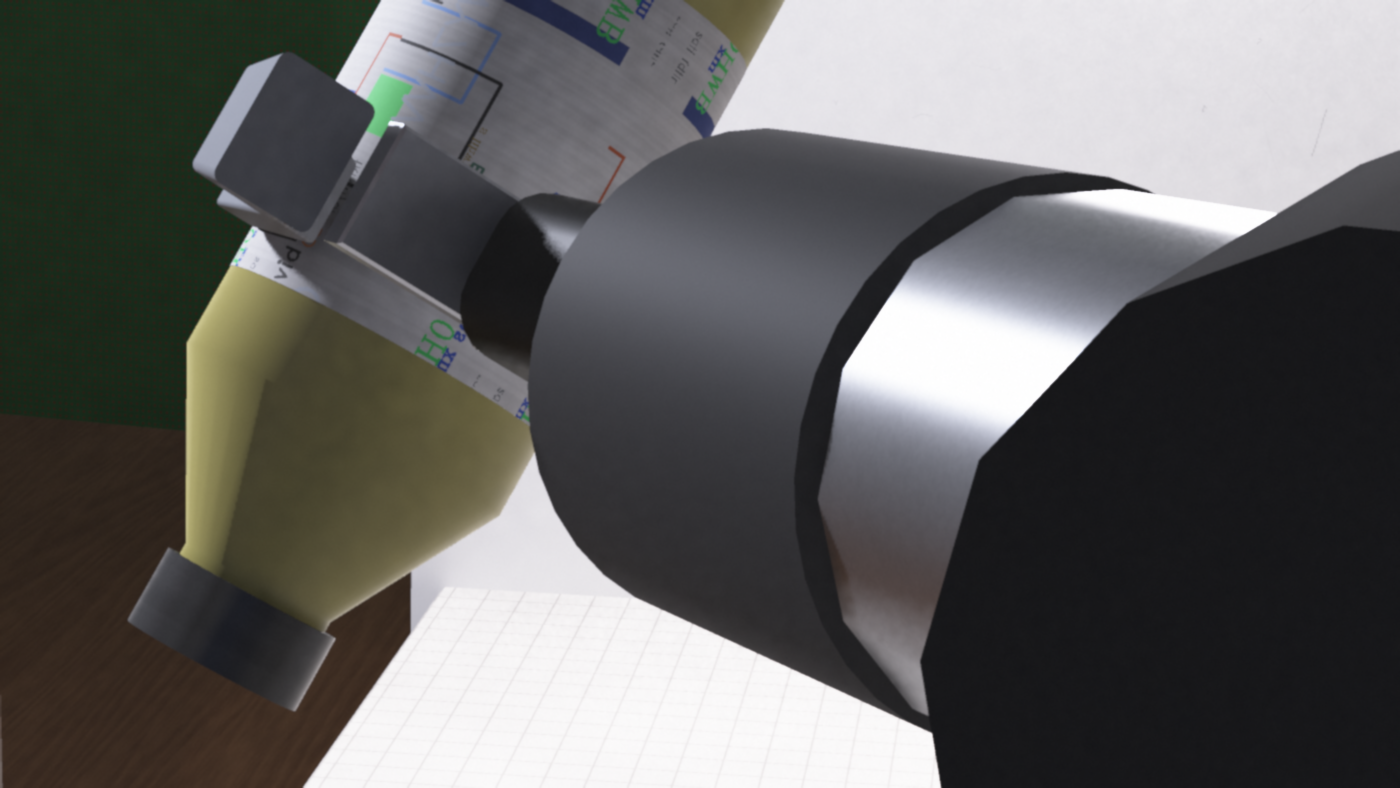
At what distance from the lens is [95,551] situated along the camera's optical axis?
11.677 feet

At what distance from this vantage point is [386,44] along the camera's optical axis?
0.478 meters

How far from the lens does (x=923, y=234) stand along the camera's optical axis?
32.6 centimetres

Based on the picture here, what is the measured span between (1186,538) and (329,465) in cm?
24.4

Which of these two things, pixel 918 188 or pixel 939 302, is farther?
pixel 918 188

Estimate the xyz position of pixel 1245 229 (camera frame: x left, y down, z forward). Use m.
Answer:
(-0.053, -0.016, 0.297)

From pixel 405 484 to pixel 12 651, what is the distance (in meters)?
2.808

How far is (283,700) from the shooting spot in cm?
47.8

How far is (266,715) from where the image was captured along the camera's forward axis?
3.008 m

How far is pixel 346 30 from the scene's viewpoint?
3.970m

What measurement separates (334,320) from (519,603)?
0.594 metres

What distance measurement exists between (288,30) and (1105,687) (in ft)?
12.534

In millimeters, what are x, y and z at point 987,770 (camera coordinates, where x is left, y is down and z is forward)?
(-23, 31, 251)

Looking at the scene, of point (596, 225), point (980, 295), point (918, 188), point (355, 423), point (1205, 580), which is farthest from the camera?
point (355, 423)

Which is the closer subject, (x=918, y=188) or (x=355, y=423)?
(x=918, y=188)

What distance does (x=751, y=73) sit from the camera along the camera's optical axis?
3.338 ft

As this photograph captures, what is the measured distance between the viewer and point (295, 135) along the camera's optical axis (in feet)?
1.356

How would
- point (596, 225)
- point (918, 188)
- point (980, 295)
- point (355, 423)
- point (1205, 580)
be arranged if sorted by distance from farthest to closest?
point (355, 423) → point (596, 225) → point (918, 188) → point (980, 295) → point (1205, 580)

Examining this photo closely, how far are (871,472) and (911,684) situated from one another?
2.5 centimetres

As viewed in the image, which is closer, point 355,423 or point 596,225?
point 596,225

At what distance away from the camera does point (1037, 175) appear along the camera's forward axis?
1.090ft

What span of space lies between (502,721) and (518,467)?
0.456 metres

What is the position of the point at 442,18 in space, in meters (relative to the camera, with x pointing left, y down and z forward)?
(0.040, -0.058, 0.473)
